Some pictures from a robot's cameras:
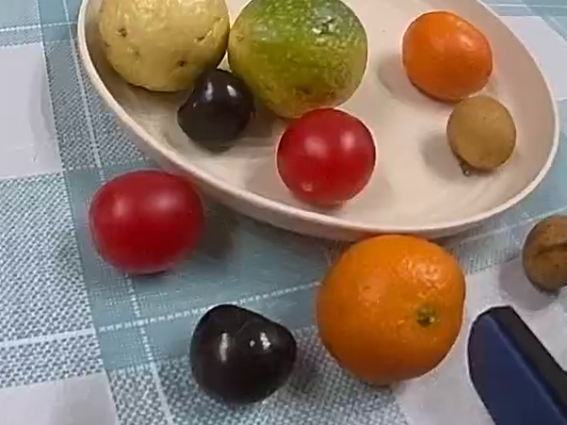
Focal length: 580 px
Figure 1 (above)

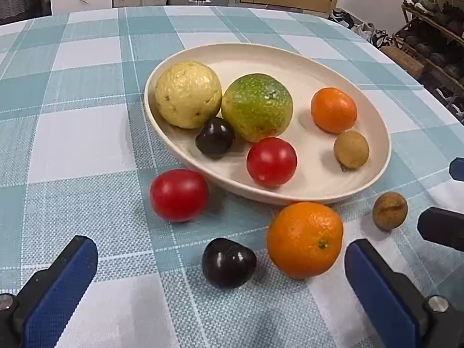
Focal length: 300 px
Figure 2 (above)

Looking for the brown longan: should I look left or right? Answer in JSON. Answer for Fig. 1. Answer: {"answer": "right"}
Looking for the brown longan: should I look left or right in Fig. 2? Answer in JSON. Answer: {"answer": "right"}
